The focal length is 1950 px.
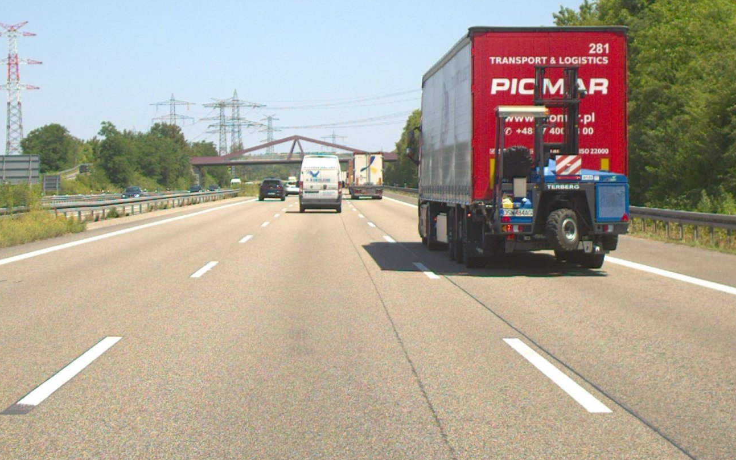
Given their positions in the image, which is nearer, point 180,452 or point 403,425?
point 180,452

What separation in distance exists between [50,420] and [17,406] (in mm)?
820

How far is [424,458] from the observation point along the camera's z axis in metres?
10.7

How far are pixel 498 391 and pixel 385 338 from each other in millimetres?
4759

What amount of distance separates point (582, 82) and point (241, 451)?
20.6m

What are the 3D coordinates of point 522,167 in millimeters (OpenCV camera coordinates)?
(2443, -989, 30882)

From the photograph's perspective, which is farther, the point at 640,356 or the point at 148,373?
the point at 640,356

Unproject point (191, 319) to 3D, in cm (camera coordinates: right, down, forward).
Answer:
(-190, 95, 2096)

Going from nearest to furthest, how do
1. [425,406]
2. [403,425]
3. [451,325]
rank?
[403,425]
[425,406]
[451,325]

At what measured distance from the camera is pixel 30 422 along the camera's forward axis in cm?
1214

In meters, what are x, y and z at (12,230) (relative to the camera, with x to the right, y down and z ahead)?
(-7.84, 0.00, 42.85)

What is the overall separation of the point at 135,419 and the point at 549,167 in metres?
18.8

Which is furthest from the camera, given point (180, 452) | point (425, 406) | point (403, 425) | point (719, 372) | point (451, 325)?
point (451, 325)

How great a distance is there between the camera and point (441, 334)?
63.1 feet

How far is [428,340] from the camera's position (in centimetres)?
1843

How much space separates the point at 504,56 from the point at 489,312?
903 cm

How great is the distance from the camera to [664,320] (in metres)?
21.3

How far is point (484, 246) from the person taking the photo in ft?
113

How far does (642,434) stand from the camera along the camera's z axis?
11751 mm

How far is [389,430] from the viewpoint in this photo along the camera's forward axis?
11870 mm

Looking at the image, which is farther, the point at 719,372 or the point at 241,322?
the point at 241,322

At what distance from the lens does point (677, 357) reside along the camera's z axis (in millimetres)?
16965

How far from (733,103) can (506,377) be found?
45.3 metres
